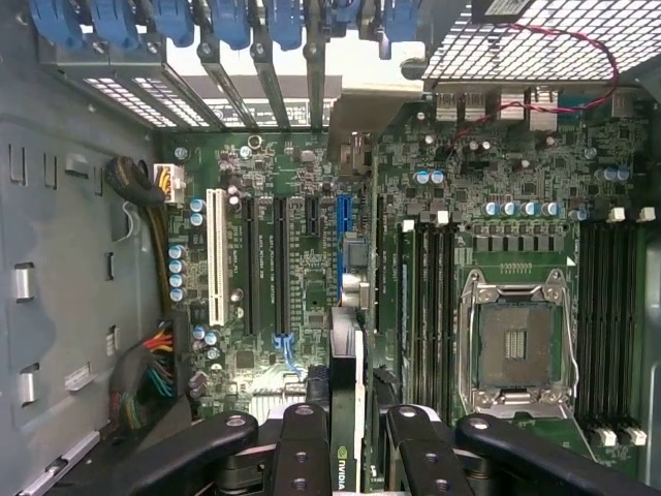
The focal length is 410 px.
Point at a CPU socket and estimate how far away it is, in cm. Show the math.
Pixel: (517, 367)
Opposite edges: (517, 284), (517, 412)
Apparent size = 412 - 284 = 128 px
Actual size ~ 8.5 cm
Depth = focal length * actual size / apparent size = 410 * 8.5 / 128 = 27.2 cm
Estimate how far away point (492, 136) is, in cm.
26.6
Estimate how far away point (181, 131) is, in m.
0.26
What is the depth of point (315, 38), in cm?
15.2
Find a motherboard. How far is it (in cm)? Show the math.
Pixel: (480, 252)
Opposite edges: (171, 264), (642, 296)
Apparent size = sqrt((642 - 171)**2 + (296 - 264)**2) = 472 px
Actual size ~ 31.7 cm
Depth = focal length * actual size / apparent size = 410 * 31.7 / 472 = 27.5 cm
